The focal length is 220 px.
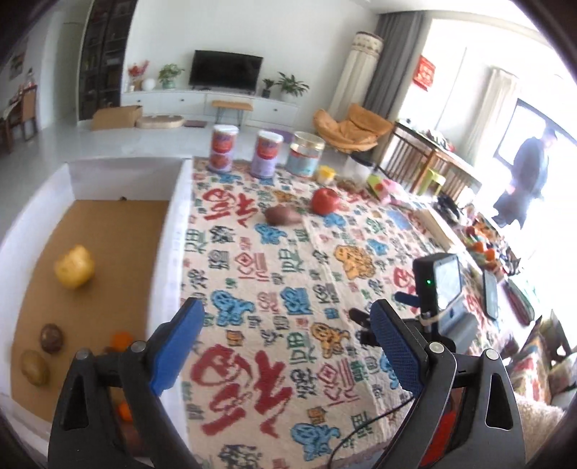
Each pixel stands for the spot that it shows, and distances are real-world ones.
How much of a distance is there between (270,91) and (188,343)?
2967 mm

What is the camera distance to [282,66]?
7.102 ft

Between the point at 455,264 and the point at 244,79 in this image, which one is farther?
the point at 244,79

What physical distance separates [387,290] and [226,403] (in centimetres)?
33.9

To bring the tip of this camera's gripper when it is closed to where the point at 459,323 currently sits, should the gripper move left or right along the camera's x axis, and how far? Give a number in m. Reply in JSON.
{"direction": "right", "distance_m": 0.182}

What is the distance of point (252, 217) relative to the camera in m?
0.444

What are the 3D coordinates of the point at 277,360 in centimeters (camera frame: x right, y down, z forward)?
(-1.0, 15.4, 25.2)

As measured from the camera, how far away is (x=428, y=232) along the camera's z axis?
2.062ft

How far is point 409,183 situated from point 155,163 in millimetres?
2338

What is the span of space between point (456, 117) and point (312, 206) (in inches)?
129.04

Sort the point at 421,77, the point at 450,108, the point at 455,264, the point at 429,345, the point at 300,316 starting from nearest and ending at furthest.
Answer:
1. the point at 429,345
2. the point at 455,264
3. the point at 300,316
4. the point at 421,77
5. the point at 450,108

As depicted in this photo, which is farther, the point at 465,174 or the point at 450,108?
the point at 465,174

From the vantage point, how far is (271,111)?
2.438 meters

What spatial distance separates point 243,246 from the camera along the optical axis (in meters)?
0.380

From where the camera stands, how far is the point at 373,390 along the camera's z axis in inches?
9.46

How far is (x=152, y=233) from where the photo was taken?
0.330 m

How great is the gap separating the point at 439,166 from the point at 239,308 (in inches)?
130.34

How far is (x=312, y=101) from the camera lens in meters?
2.540

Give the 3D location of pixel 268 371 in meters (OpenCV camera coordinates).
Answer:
(-0.020, 0.162, 0.238)

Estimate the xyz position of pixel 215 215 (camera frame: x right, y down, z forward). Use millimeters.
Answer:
(-137, -45, 417)

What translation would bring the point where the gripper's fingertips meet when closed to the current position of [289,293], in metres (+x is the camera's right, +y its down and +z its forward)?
(0.006, 0.049, 0.204)

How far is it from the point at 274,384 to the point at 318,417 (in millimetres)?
72

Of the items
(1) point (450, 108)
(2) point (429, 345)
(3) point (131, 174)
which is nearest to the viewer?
(2) point (429, 345)

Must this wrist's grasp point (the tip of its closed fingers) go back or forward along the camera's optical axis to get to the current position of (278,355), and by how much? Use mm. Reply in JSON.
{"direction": "forward", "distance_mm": 126}

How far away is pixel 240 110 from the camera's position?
2275 millimetres

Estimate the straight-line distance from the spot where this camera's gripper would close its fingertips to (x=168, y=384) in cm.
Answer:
8.4
